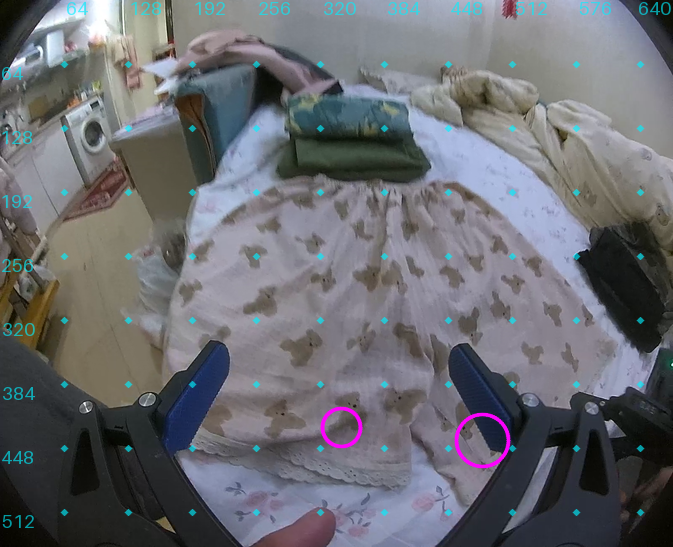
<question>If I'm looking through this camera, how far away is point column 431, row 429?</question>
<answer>20.0 centimetres</answer>
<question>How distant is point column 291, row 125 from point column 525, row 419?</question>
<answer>55.6 centimetres</answer>
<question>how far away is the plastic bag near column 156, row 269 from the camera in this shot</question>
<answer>68.3 centimetres</answer>
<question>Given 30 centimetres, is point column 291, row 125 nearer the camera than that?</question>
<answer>no</answer>
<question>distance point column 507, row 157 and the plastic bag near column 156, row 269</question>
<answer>120.8 centimetres</answer>
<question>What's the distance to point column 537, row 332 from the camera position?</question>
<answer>27.9 centimetres</answer>
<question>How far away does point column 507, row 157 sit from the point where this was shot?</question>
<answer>66.9 centimetres</answer>
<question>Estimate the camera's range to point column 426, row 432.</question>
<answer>19.6 centimetres</answer>
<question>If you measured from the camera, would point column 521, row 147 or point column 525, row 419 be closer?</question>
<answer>point column 525, row 419</answer>
